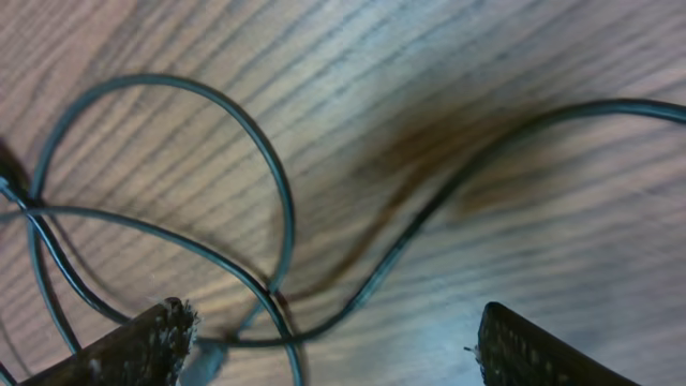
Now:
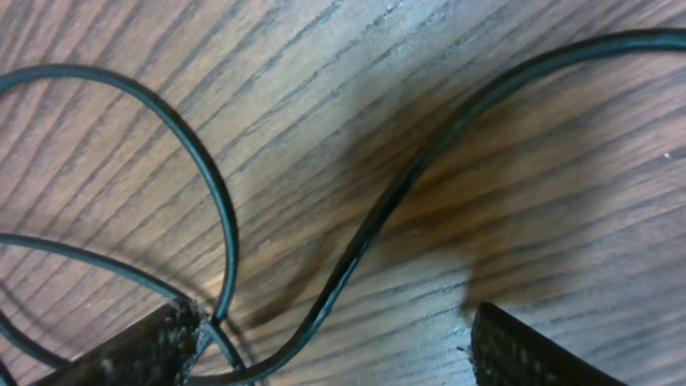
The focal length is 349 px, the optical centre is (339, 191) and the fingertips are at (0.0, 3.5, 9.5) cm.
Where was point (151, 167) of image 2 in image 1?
[226, 165]
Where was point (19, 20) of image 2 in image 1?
[128, 36]
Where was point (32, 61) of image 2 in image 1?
[134, 69]
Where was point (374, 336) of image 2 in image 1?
[400, 315]
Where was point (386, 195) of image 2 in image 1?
[423, 205]
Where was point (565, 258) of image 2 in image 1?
[559, 262]
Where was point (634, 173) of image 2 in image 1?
[618, 202]
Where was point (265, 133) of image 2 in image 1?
[330, 146]
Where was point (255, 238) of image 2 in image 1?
[309, 230]
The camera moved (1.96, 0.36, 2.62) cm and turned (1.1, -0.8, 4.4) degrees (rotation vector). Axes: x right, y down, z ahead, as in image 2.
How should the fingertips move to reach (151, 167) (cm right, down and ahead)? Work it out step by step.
Same point in image 1: (226, 165)
Lens distortion: small
With the camera's turn undone = (226, 165) rotated by (-1.1, 0.8, -4.4) degrees = (230, 180)
Parallax in x = 230 - 151 = 79 px
Pixels from centre = 230 - 339 = -109 px
Depth = (focal length * move right - pixels from centre * move ahead) / parallax = (349 * 1.96 - (-109) * 2.62) / 79 = (684.04 - (-285.58)) / 79 = 969.62 / 79 = 12.3 cm
Right of the camera = (x - centre x) * depth / focal length = (151 - 339) * 12.3 / 349 = -6.6 cm
Down from the camera = (y - centre y) * depth / focal length = (167 - 191) * 12.3 / 349 = -0.8 cm
From the fingertips = (right, down, depth) - fingertips = (-6.6, -0.8, 12.3) - (0.0, 3.5, 9.5) = (-6.6, -4.3, 2.8) cm
Between the fingers? no
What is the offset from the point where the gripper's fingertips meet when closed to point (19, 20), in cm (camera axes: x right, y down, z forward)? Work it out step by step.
Same point in image 1: (128, 36)
Lens distortion: small
With the camera's turn undone = (128, 36) rotated by (-1.1, 0.8, -4.4) degrees = (125, 61)
Parallax in x = 125 - 19 = 106 px
Pixels from centre = 125 - 339 = -214 px
Depth = (focal length * move right - pixels from centre * move ahead) / parallax = (349 * 1.96 - (-214) * 2.62) / 106 = (684.04 - (-560.68)) / 106 = 1244.72 / 106 = 11.7 cm
Right of the camera = (x - centre x) * depth / focal length = (19 - 339) * 11.7 / 349 = -10.7 cm
Down from the camera = (y - centre y) * depth / focal length = (20 - 191) * 11.7 / 349 = -5.7 cm
From the fingertips = (right, down, depth) - fingertips = (-10.7, -5.7, 11.7) - (0.0, 3.5, 9.5) = (-10.7, -9.2, 2.2) cm
Between the fingers? no
